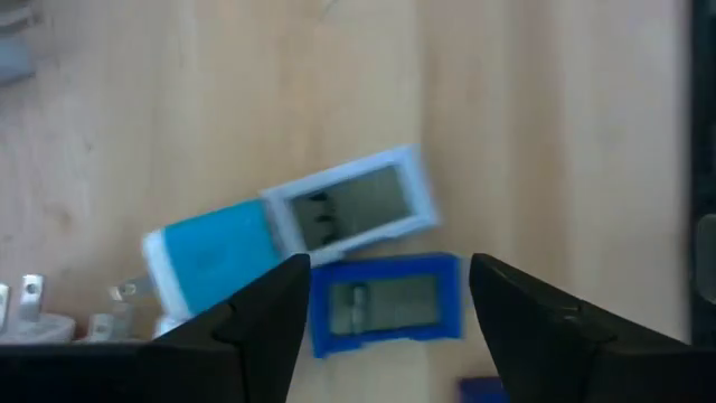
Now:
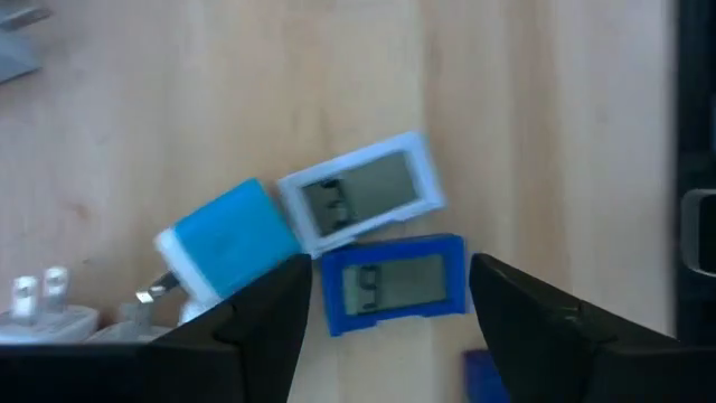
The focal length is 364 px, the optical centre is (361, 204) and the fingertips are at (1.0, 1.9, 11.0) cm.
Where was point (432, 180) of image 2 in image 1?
[425, 196]
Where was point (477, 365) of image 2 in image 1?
[473, 395]
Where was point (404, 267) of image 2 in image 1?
[395, 287]
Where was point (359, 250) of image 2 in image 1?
[348, 267]
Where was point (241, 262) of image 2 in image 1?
[219, 277]
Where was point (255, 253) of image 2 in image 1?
[234, 268]
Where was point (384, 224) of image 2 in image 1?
[374, 240]
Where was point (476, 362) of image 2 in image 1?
[472, 392]
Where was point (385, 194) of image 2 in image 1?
[375, 209]
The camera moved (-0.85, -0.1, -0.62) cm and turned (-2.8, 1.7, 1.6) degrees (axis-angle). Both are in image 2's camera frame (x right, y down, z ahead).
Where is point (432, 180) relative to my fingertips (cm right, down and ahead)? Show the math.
In image 1: (425, 196)
Lens distortion: small
Without the rotation = (425, 196) rotated by (2.8, -1.7, -1.6) degrees = (414, 177)
Shift in x = 414 - 432 = -18 px
Pixels from centre = 414 - 361 = 53 px
Depth = (focal length · move right - pixels from centre · move ahead) / shift = (364 · (-0.85) - 53 · (-0.62)) / (-18) = (-309.4 - (-32.86)) / (-18) = -276.54 / (-18) = 15.4 cm
Right of the camera = (x - centre x) · depth / focal length = (432 - 361) · 15.4 / 364 = 3.0 cm
Down from the camera = (y - centre y) · depth / focal length = (180 - 204) · 15.4 / 364 = -1.0 cm
Offset = (right, down, depth) - fingertips = (3.0, -1.0, 15.4) - (1.0, 1.9, 11.0) = (2.0, -2.9, 4.4) cm
Between the fingers? no
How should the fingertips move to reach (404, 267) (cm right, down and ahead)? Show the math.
In image 1: (395, 287)
Lens distortion: small
Without the rotation = (395, 287) rotated by (2.8, -1.7, -1.6) degrees = (386, 267)
Shift in x = 386 - 404 = -18 px
Pixels from centre = 386 - 361 = 25 px
Depth = (focal length · move right - pixels from centre · move ahead) / shift = (364 · (-0.85) - 25 · (-0.62)) / (-18) = (-309.4 - (-15.5)) / (-18) = -293.9 / (-18) = 16.3 cm
Right of the camera = (x - centre x) · depth / focal length = (404 - 361) · 16.3 / 364 = 1.9 cm
Down from the camera = (y - centre y) · depth / focal length = (267 - 204) · 16.3 / 364 = 2.8 cm
Offset = (right, down, depth) - fingertips = (1.9, 2.8, 16.3) - (1.0, 1.9, 11.0) = (0.9, 0.9, 5.3) cm
Between the fingers? no
